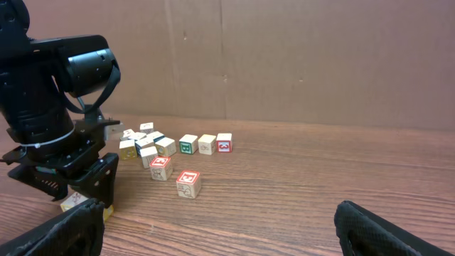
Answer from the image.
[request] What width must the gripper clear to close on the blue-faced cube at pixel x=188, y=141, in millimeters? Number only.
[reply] 38
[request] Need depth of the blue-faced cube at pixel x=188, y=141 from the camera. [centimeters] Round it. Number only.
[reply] 48
